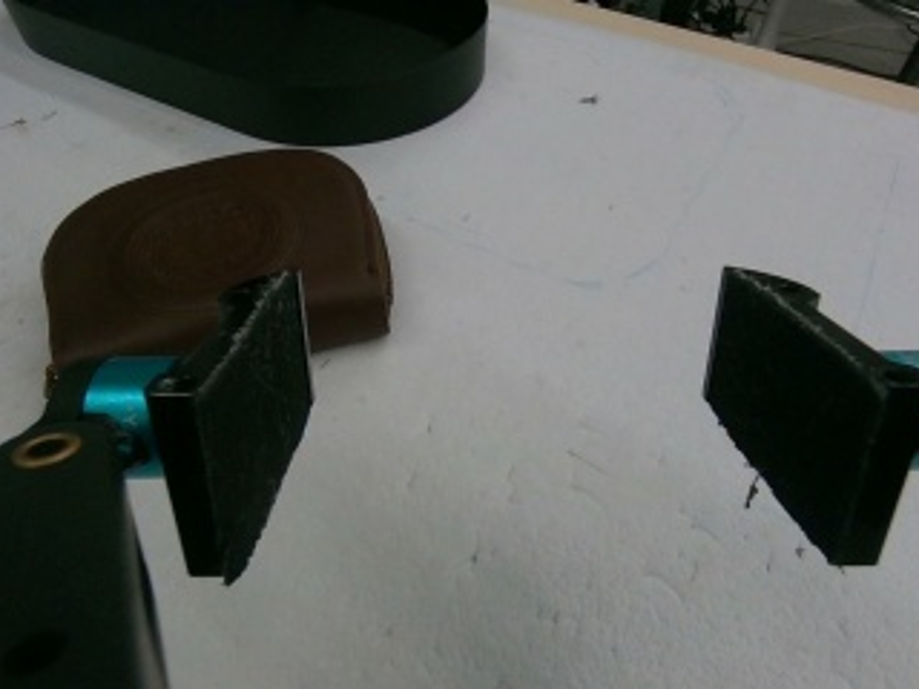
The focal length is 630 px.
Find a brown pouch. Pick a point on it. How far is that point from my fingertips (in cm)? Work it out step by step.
Where the fingertips would meet: pixel (507, 380), depth ~ 11.2 cm
Brown pouch: pixel (211, 222), depth ~ 20.5 cm
Ahead = object depth - fingertip depth = 20.5 - 11.2 = 9.3 cm
Right of the fingertips ~ -9.0 cm
Down from the fingertips ~ -4.6 cm
Straight-line distance = sqrt(ahead**2 + right**2 + down**2) = sqrt(9.3**2 + (-9.0)**2 + (-4.6)**2) = 13.7 cm
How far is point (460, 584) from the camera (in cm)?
15.9
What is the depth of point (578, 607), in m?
0.155
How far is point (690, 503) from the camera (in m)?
0.172
